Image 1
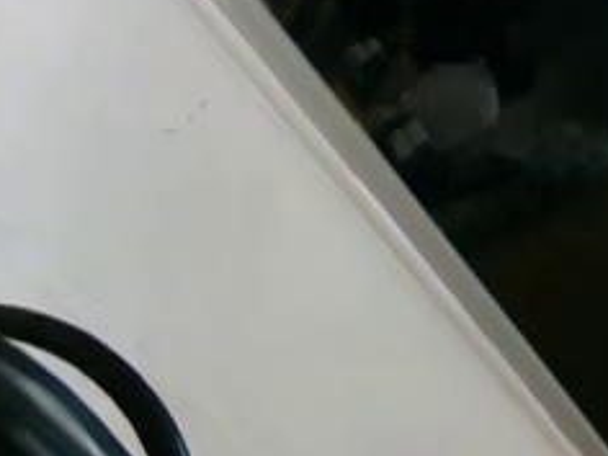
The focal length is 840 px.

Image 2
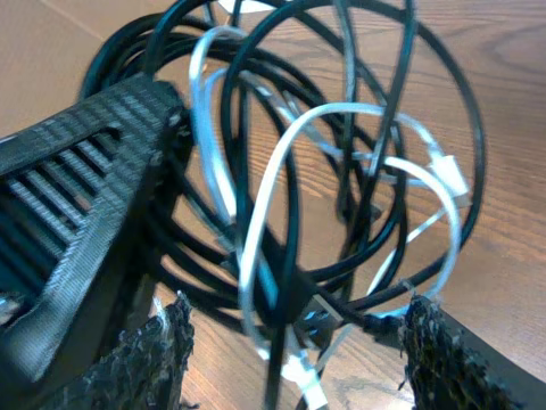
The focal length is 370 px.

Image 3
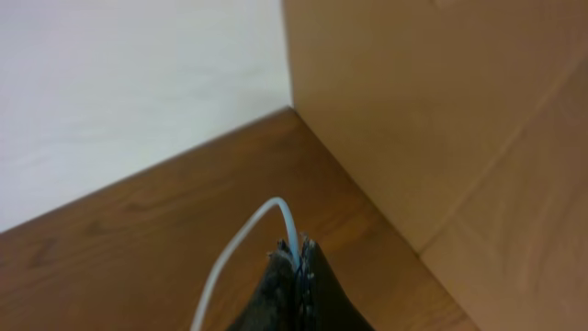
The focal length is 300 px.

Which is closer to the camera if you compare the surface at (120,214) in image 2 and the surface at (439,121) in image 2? Of the surface at (439,121) in image 2 and the surface at (120,214) in image 2, the one nearer the lens is the surface at (120,214) in image 2.
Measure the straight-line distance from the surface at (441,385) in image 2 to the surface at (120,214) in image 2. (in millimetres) Going straight from the surface at (441,385) in image 2 to the surface at (120,214) in image 2 covers 80 mm.
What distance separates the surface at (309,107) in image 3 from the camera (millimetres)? Looking through the camera, the surface at (309,107) in image 3 is about 607 mm away.
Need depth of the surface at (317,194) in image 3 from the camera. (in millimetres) The camera's distance to the surface at (317,194) in image 3 comes out to 555 mm.
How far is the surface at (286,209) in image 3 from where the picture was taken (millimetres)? The surface at (286,209) in image 3 is at a depth of 533 mm.
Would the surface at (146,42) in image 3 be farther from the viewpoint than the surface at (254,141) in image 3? No.
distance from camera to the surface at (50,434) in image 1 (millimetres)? The z-distance from the camera to the surface at (50,434) in image 1 is 76 mm.
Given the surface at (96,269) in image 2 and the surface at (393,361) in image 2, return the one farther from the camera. Measured from the camera, the farther of the surface at (96,269) in image 2 and the surface at (393,361) in image 2 is the surface at (393,361) in image 2.
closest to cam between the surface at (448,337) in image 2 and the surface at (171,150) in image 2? Out of the surface at (448,337) in image 2 and the surface at (171,150) in image 2, closest to the camera is the surface at (448,337) in image 2.
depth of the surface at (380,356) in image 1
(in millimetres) The estimated depth of the surface at (380,356) in image 1 from the camera is 642 mm.
